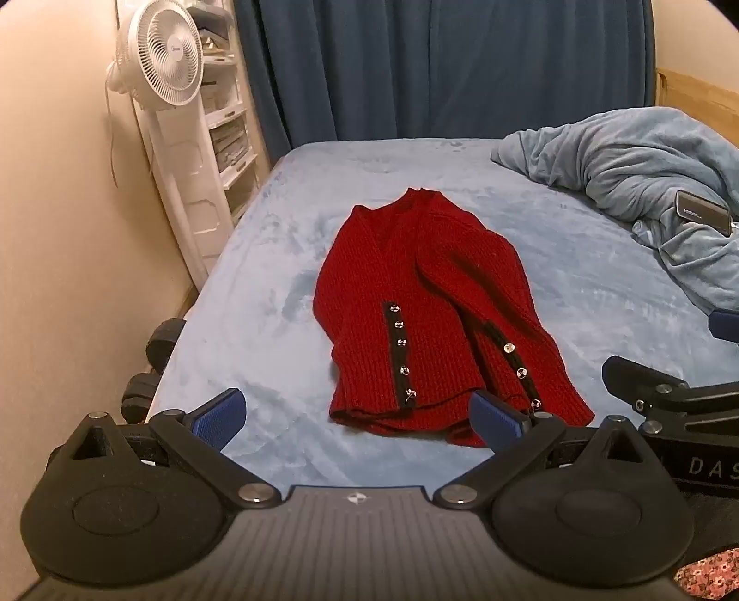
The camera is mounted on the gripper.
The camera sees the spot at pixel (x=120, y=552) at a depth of 3.5 centimeters.
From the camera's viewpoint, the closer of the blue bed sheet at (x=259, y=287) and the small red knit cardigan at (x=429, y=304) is the small red knit cardigan.
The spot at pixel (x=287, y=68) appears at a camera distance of 116.4 centimeters.
